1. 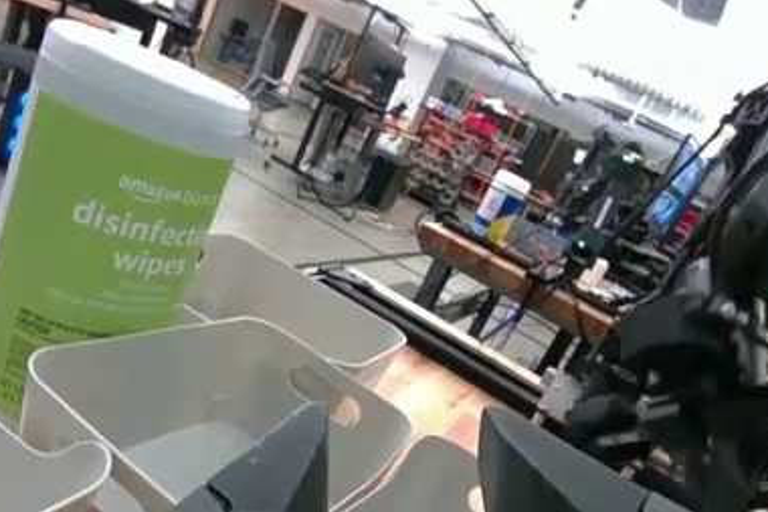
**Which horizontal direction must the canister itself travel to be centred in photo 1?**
Right.

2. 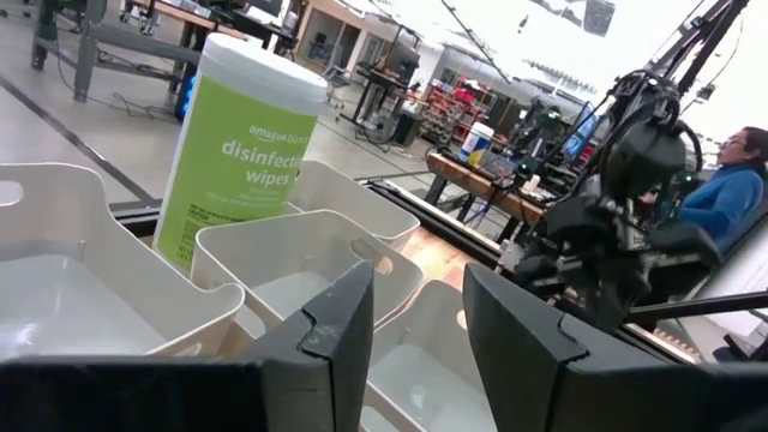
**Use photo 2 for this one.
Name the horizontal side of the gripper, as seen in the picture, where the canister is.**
Left.

